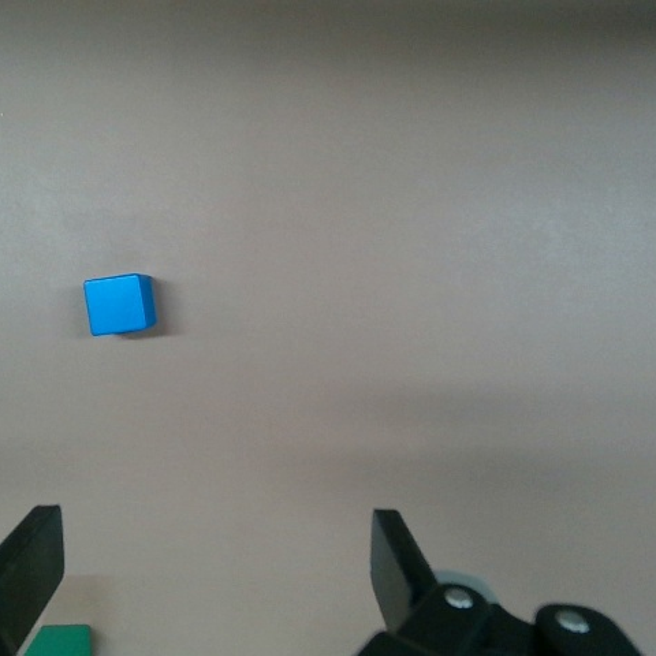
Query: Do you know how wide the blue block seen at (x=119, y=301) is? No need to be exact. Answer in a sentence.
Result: To fit around the blue block seen at (x=119, y=301), the fingers should spread 5 cm.
